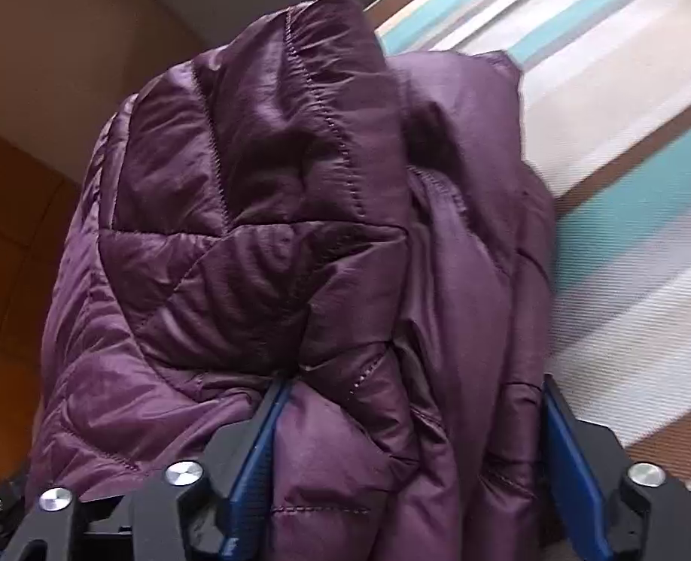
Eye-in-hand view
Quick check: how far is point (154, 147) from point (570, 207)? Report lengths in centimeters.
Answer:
13.5 cm
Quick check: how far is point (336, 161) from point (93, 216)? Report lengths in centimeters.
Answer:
10.1 cm
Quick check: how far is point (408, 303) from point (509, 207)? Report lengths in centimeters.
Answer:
3.7 cm
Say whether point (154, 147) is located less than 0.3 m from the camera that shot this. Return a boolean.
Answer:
true
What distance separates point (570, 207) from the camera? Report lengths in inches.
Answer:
5.2 in
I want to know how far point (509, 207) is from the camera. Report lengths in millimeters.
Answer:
109 mm
